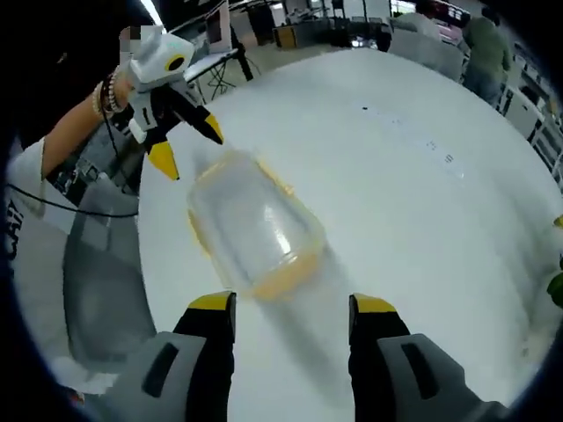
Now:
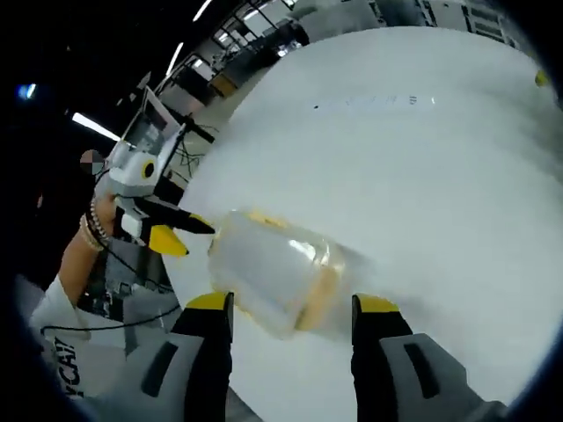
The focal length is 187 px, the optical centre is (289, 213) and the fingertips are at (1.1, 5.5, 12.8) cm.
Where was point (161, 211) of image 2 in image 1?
[180, 102]
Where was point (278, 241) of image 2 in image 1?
[273, 204]
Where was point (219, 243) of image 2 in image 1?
[211, 176]
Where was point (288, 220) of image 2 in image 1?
[292, 188]
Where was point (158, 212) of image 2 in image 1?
[176, 104]
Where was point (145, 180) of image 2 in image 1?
[167, 73]
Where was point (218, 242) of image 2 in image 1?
[211, 175]
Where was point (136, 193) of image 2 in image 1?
[155, 85]
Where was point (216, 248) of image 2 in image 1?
[207, 180]
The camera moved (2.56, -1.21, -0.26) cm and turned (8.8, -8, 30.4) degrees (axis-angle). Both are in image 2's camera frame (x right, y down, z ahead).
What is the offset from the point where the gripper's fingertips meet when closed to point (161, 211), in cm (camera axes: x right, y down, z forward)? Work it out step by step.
Match in image 1: (180, 102)
Lens distortion: too large to triangulate
Depth ≈ 23.7 cm
Right of the camera ≈ -19.5 cm
Down from the camera ≈ -0.4 cm
From the fingertips = (right, down, depth) - fingertips = (-19.5, -0.4, 23.7) - (1.1, 5.5, 12.8) = (-20.6, -5.9, 10.9) cm
If I closed now, would that point be between the fingertips? no
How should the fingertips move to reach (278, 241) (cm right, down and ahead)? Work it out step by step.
Match in image 1: (273, 204)
Lens distortion: small
Without the rotation = (273, 204) rotated by (-8.8, 8, -30.4) degrees = (303, 234)
Parallax in x = 303 - 278 = 25 px
Pixels from centre = 303 - 289 = 14 px
Depth = (focal length * move right - pixels from centre * move ahead) / parallax = (187 * 2.56 - 14 * (-0.26)) / 25 = (478.72 - (-3.64)) / 25 = 482.36 / 25 = 19.3 cm
Right of the camera = (x - centre x) * depth / focal length = (278 - 289) * 19.3 / 187 = -1.1 cm
Down from the camera = (y - centre y) * depth / focal length = (241 - 213) * 19.3 / 187 = 2.9 cm
From the fingertips = (right, down, depth) - fingertips = (-1.1, 2.9, 19.3) - (1.1, 5.5, 12.8) = (-2.2, -2.6, 6.5) cm
If I closed now, would that point be between the fingertips? no
